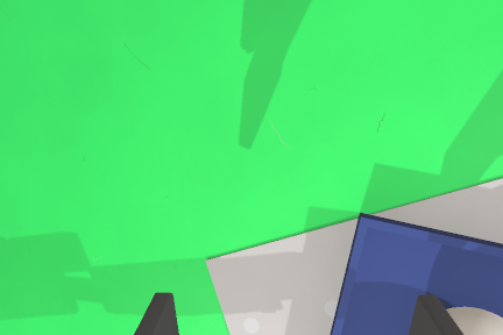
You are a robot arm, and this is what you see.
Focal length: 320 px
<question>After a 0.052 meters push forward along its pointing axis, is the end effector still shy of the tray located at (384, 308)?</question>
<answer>No</answer>
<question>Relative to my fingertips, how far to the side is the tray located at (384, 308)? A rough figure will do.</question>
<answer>0.05 meters to the right</answer>
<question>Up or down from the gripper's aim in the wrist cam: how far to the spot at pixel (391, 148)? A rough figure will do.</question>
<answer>0.06 meters up</answer>
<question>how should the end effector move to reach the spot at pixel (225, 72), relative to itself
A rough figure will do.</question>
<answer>0.04 meters to the left, 0.09 meters up, 0.09 meters forward</answer>
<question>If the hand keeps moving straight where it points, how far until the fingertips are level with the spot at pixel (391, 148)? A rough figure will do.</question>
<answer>Approximately 0.06 meters</answer>
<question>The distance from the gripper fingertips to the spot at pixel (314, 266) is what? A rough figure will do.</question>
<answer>Approximately 0.05 meters</answer>
